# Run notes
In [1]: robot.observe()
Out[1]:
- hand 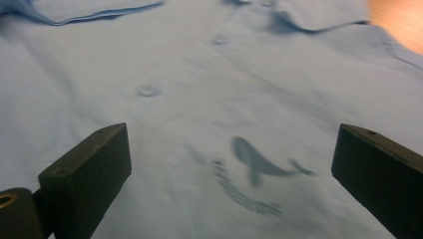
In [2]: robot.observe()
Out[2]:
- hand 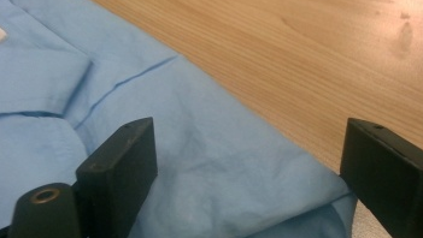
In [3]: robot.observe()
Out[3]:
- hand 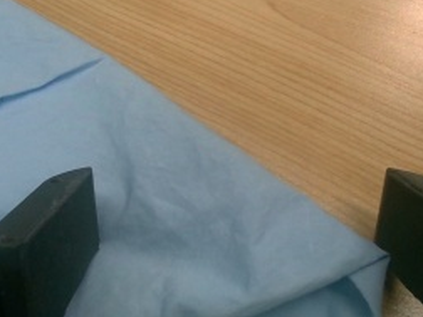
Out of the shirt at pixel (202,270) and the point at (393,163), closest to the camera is the shirt at pixel (202,270).
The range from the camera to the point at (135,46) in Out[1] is 18.2 cm.
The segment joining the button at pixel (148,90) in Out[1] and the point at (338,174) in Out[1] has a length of 12.9 cm.
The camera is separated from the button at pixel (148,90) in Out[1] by 15.9 cm.
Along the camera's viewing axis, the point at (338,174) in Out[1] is 8.8 cm out.
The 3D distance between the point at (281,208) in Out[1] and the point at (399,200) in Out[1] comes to 6.1 cm.
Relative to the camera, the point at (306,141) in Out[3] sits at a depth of 12.1 cm.
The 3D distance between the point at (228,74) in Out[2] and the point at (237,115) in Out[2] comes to 4.9 cm.
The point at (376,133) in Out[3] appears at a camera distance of 12.2 cm.
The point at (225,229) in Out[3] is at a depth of 8.9 cm.
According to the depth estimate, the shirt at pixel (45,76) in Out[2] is 13.8 cm from the camera.
